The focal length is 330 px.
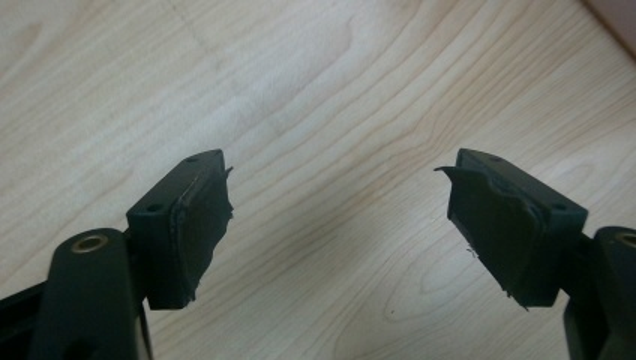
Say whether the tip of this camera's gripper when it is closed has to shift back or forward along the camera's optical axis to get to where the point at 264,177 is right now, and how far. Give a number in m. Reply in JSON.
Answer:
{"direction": "forward", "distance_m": 0.050}

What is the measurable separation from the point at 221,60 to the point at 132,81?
1.79 inches

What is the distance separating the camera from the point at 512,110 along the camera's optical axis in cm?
16.2

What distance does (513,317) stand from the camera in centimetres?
15.1

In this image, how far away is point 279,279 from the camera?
0.152m

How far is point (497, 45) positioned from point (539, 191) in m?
0.121

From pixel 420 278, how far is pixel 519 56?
0.123 metres

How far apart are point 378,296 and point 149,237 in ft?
0.368

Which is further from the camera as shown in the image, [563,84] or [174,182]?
[563,84]

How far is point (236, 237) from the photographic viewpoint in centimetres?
15.4

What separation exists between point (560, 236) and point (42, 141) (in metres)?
0.212

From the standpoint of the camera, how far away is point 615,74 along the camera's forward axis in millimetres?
164

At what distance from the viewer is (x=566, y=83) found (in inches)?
6.43

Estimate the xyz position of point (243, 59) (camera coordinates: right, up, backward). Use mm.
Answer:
(-37, 61, -164)

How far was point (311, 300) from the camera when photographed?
15.2cm

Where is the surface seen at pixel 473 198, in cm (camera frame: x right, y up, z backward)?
(4.4, -0.5, -9.2)

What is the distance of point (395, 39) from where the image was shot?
0.542ft

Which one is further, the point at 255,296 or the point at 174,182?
the point at 255,296

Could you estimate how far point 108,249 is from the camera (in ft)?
0.216

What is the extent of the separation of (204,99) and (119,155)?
0.164 ft

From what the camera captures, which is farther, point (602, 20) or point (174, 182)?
point (602, 20)

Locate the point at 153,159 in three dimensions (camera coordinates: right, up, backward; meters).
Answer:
(-0.081, 0.010, -0.159)

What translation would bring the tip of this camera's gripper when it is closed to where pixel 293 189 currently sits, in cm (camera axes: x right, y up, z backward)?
(-1.7, -0.9, -4.9)

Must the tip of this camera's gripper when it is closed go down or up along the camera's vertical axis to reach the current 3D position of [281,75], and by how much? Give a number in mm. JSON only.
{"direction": "up", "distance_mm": 48}

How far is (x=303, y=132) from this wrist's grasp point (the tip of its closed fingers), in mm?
57
